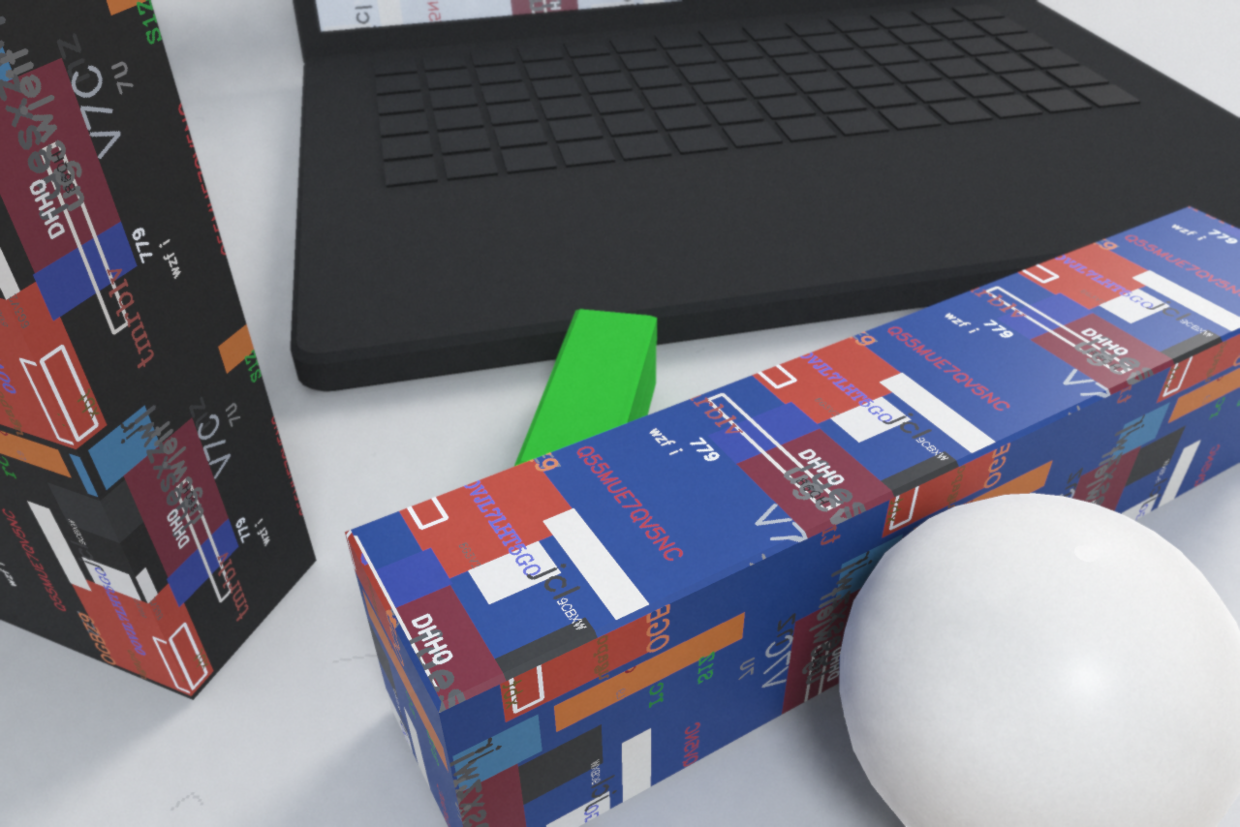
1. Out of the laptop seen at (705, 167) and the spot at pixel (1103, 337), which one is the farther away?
the laptop seen at (705, 167)
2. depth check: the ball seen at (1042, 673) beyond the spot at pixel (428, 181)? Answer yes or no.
no
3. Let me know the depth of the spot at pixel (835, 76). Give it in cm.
38.3 centimeters
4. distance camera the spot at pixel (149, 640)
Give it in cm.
17.6 centimeters
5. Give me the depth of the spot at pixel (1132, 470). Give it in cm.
20.1 centimeters
